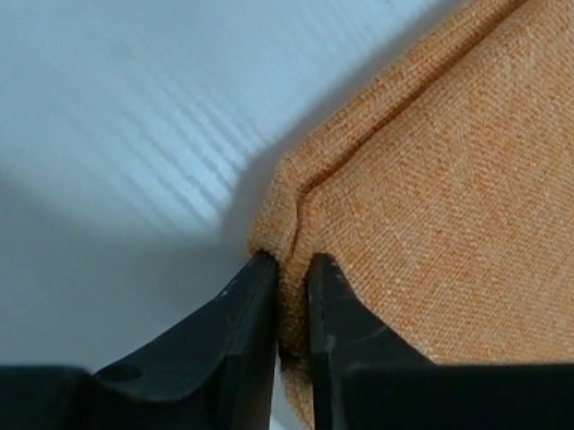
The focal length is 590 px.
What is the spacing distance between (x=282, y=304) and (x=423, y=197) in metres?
0.048

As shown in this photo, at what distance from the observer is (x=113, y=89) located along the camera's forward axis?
133 mm

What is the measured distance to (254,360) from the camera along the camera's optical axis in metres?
0.095

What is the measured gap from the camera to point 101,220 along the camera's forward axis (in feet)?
0.446

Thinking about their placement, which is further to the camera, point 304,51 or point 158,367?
point 304,51

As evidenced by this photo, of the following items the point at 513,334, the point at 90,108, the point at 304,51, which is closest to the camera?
the point at 90,108

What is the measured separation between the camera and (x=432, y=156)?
0.516 feet

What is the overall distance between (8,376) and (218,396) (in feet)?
0.105

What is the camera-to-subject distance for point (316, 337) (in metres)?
0.096

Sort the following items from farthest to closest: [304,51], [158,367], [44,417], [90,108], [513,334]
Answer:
[513,334] → [304,51] → [90,108] → [158,367] → [44,417]

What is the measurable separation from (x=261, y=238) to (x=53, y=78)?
6.0cm

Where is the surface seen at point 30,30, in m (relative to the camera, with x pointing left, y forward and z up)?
(0.054, 0.125, 0.039)

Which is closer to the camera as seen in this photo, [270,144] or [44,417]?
[44,417]

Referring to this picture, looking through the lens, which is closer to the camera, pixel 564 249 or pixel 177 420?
pixel 177 420

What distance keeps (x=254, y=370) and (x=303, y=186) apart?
0.211 feet

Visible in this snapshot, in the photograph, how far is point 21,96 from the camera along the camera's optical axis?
0.126m

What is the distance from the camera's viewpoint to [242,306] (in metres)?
0.107

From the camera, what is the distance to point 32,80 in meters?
0.126

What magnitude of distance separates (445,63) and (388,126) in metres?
0.027

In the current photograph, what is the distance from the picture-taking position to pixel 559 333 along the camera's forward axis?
0.184 metres

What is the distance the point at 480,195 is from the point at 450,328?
0.039 metres

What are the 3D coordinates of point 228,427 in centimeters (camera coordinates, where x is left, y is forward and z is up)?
(0.7, 7.0, -2.5)

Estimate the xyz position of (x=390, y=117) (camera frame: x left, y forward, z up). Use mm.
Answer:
(-28, 158, 26)
